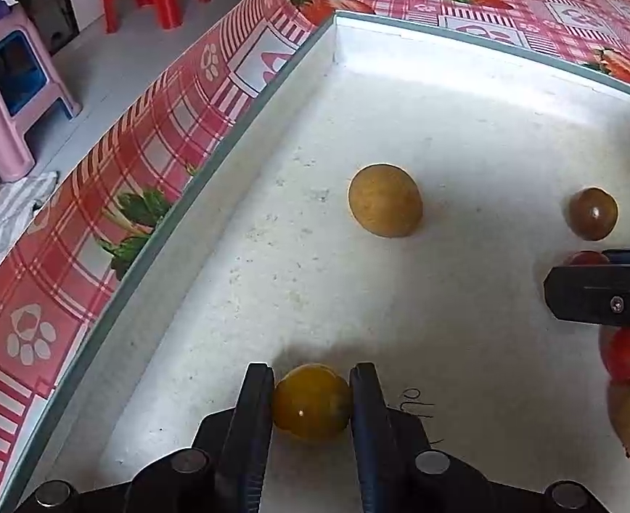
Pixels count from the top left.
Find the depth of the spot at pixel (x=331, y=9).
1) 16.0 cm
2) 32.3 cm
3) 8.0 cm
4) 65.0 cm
2)
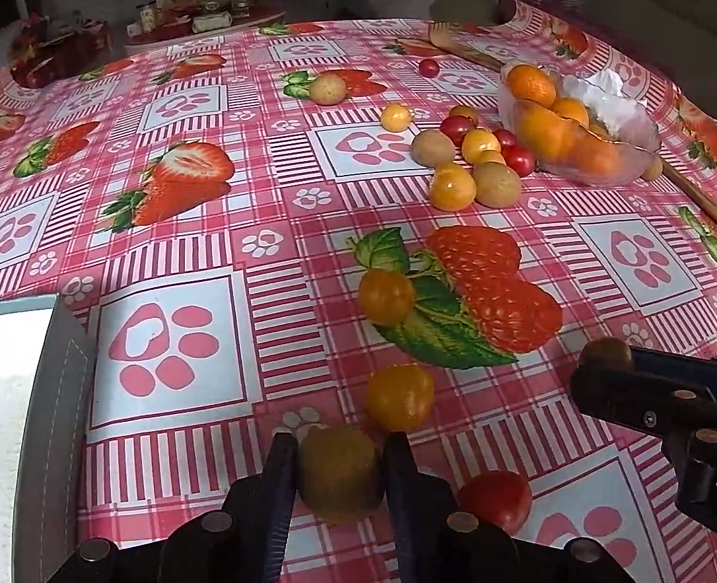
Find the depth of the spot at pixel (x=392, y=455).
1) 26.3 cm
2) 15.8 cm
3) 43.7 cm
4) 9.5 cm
4)
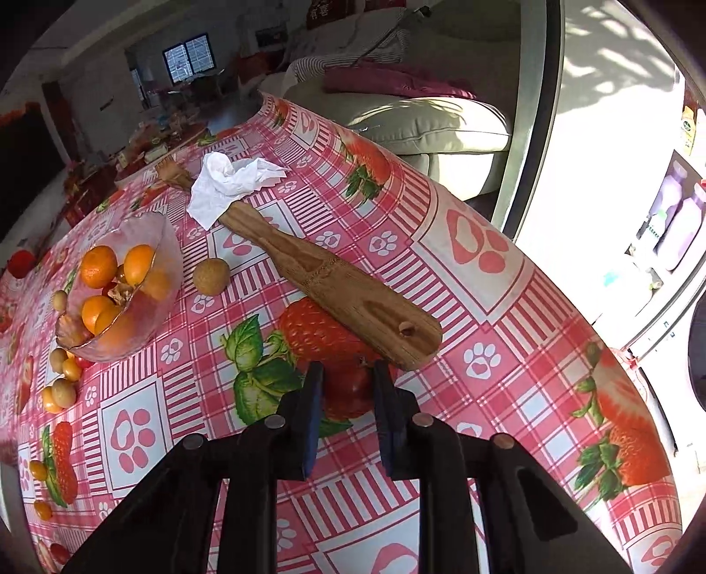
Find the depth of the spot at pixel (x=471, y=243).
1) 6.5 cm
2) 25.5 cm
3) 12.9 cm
3)
